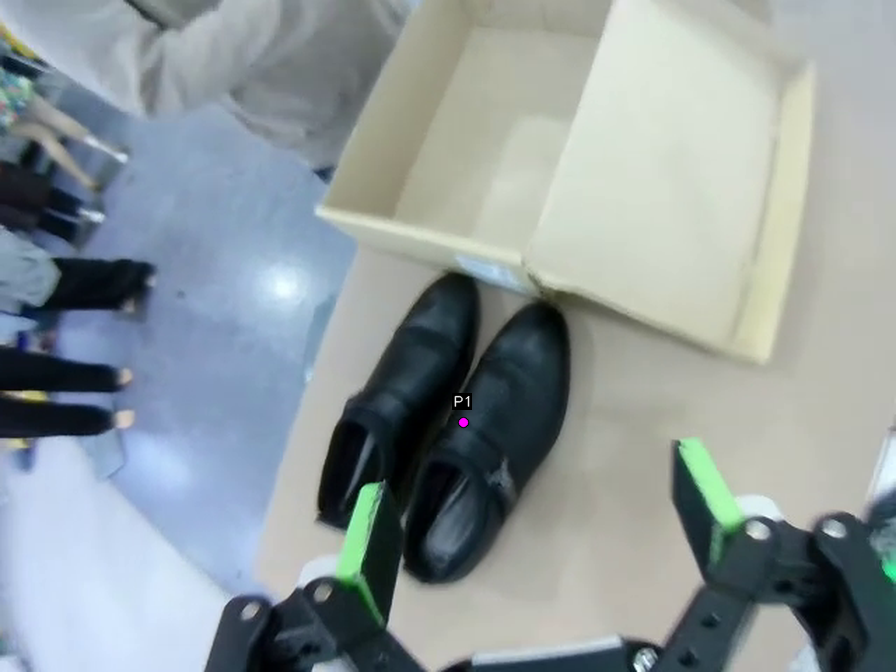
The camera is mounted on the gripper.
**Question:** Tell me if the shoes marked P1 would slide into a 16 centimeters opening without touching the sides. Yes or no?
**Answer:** Yes

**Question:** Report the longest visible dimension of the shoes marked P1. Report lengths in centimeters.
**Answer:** 26

